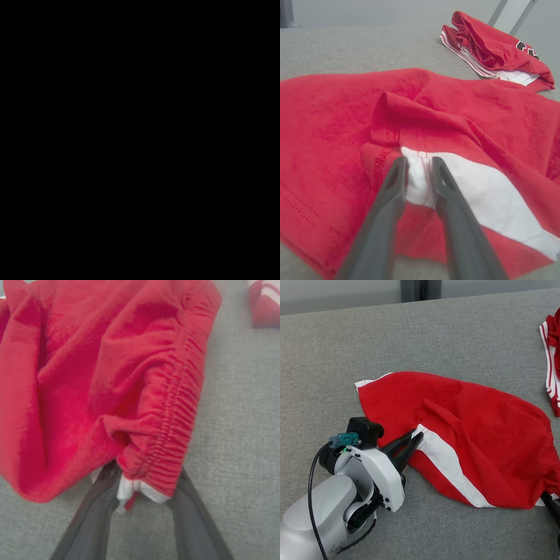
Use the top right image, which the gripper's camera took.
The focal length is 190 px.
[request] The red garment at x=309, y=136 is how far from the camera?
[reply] 5.2 in.
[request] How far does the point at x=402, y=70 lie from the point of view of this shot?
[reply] 7.0 in.
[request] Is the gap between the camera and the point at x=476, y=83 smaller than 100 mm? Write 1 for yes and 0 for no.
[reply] 0
